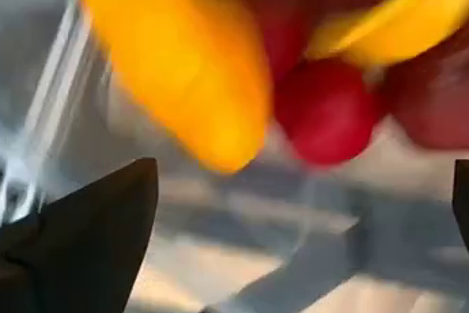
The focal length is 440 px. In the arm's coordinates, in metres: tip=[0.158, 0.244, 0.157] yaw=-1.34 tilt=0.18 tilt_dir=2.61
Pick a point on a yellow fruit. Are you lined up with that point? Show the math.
Yellow fruit: pixel (379, 37)
Going straight down, the gripper lands at: (317, 30)
Gap right in the picture ≈ 0.027 m
Gap up in the picture ≈ 0.001 m
Picture right, in the arm's axes = (cos(yaw), sin(yaw)) = (cos(-1.34), sin(-1.34)) = (0.229, -0.973)
Picture up, in the arm's axes = (-sin(yaw), cos(yaw)) = (0.973, 0.229)
Move = gap right × picture right + gap up × picture up = 0.027 × (0.229, -0.973) + 0.001 × (0.973, 0.229) = (0.007, -0.026) m
New position = tip + move = (0.158, 0.244) + (0.007, -0.026) = (0.165, 0.218) m
Distance to move = √(0.007² + (-0.026)²) = 0.027 m
Lined up (within 0.02 m)? 0.027 ≥ 0.02, so no
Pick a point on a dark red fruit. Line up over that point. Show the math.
Dark red fruit: pixel (328, 108)
Going straight down, the gripper lands at: (317, 30)
Gap right in the picture ≈ 0.007 m
Gap up in the picture ≈ -0.040 m
Picture right, in the arm's axes = (cos(yaw), sin(yaw)) = (cos(-1.34), sin(-1.34)) = (0.229, -0.973)
Picture up, in the arm's axes = (-sin(yaw), cos(yaw)) = (0.973, 0.229)
Move = gap right × picture right + gap up × picture up = 0.007 × (0.229, -0.973) + (-0.040) × (0.973, 0.229) = (-0.037, -0.016) m
New position = tip + move = (0.158, 0.244) + (-0.037, -0.016) = (0.121, 0.228) m
Distance to move = √((-0.037)² + (-0.016)²) = 0.040 m
Lined up before moving (within 0.02 m)? 0.040 ≥ 0.02, so no
